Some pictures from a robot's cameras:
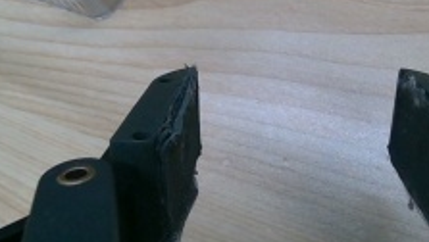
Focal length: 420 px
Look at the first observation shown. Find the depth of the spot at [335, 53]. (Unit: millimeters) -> 152
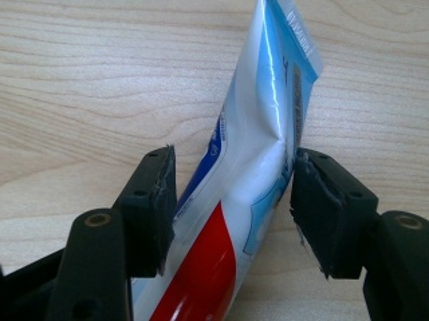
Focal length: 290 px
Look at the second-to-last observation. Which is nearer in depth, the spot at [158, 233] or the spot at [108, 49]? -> spot at [158, 233]
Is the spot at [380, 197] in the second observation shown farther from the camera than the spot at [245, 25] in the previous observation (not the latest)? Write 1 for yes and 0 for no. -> 0
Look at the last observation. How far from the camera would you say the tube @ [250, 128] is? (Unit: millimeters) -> 76
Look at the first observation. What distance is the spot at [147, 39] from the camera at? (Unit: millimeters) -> 177
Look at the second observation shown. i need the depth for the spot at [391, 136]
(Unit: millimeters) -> 129
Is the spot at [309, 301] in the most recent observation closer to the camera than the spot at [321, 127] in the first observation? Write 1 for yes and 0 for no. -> 1
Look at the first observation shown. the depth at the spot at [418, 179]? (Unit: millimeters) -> 86
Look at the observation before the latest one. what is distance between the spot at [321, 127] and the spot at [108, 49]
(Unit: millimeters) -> 96
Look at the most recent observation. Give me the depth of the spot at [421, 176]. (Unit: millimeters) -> 126
